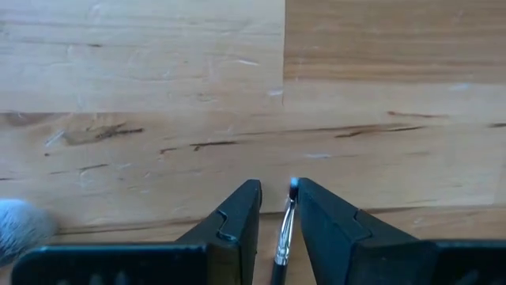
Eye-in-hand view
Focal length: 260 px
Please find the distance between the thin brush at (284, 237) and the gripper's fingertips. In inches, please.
It measures 0.8 inches.
